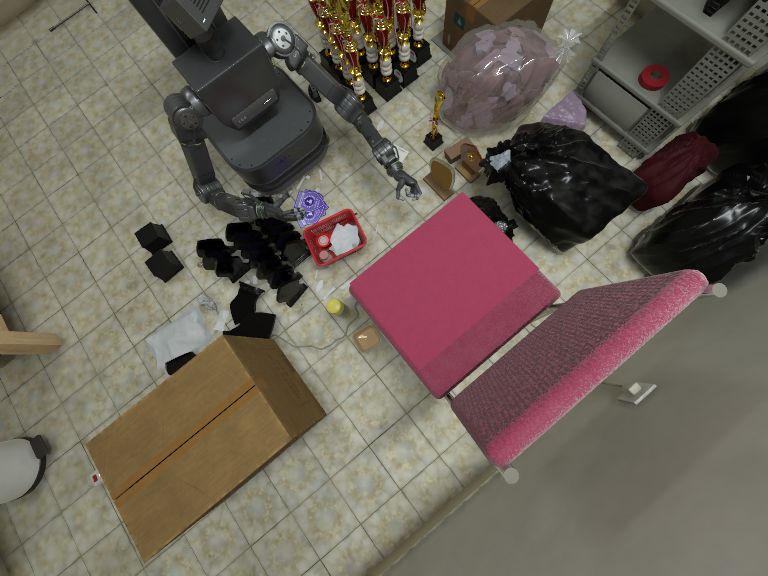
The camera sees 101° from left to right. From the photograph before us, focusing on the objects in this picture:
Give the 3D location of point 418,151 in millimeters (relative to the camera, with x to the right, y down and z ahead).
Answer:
(166, -657, 1514)

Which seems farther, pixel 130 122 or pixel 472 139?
pixel 130 122

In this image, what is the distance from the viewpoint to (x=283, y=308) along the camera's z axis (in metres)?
1.419

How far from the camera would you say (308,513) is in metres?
1.241

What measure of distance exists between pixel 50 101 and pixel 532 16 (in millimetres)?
2596

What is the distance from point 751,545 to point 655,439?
0.315 m

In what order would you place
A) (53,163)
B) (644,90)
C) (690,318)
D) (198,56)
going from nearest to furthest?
(198,56) < (690,318) < (644,90) < (53,163)

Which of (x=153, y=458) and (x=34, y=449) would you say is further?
(x=34, y=449)

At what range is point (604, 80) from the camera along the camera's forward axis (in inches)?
50.48

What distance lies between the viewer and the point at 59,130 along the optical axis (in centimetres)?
174.6

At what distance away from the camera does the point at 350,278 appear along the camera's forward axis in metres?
1.418

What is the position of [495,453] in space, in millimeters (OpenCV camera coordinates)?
(154, 229, 435)

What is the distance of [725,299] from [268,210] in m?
1.577

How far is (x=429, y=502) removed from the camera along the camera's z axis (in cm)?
120.9

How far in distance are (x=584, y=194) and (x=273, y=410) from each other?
127.4 cm

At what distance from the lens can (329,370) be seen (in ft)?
4.413

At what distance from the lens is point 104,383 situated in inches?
56.18

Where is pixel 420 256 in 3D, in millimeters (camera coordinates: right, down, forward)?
(107, -92, 923)

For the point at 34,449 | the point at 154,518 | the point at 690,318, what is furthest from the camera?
the point at 34,449

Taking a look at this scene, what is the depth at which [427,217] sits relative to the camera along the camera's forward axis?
1442mm

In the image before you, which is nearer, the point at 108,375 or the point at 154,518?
the point at 154,518

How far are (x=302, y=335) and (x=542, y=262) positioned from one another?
3.572ft

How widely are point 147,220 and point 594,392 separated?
2.119 metres
